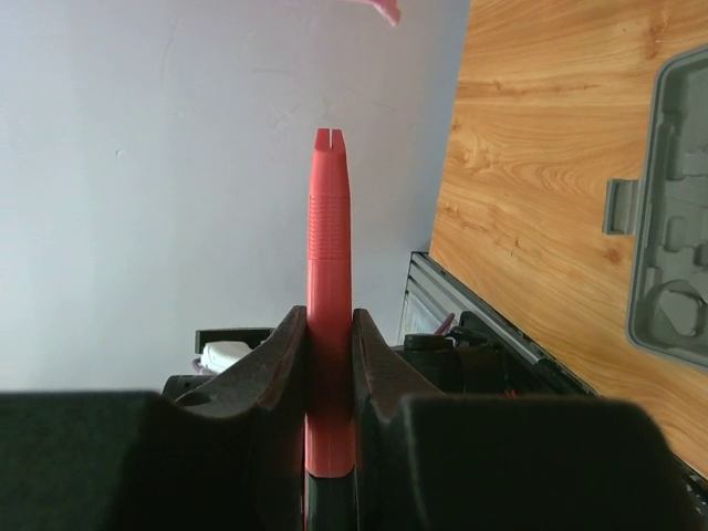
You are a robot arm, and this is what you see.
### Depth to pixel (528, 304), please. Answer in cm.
46 cm.

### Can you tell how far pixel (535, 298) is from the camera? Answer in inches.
It's 18 in away.

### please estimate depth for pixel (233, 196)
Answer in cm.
The depth is 66 cm.

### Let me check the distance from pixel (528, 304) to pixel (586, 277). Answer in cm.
About 9 cm, straight-line.

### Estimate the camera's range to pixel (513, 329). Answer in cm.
It's 49 cm away.

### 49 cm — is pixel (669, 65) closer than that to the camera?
yep

